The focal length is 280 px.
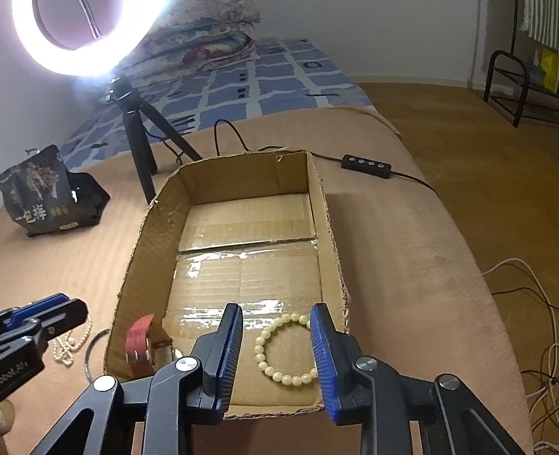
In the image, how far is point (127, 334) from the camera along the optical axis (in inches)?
6.97

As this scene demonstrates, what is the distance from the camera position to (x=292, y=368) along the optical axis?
19.8 centimetres

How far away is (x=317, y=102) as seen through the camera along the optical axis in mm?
566

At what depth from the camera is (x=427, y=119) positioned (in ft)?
3.632

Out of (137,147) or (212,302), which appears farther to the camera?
(137,147)

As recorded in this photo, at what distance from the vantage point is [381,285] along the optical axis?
0.814 ft

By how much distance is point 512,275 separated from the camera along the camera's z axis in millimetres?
534

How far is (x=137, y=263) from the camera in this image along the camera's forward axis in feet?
0.761

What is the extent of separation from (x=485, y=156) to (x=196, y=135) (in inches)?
43.00

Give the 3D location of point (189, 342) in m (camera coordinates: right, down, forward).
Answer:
(-0.081, 0.103, 0.225)

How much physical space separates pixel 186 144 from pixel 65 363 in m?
0.335

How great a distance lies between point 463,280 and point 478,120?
1.345 meters

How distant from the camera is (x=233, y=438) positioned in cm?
17.0

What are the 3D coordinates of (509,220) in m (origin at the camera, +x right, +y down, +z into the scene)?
(0.735, -0.033, 0.663)

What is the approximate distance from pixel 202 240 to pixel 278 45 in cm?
121.7

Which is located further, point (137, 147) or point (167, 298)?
point (137, 147)

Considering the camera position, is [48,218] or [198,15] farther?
[198,15]
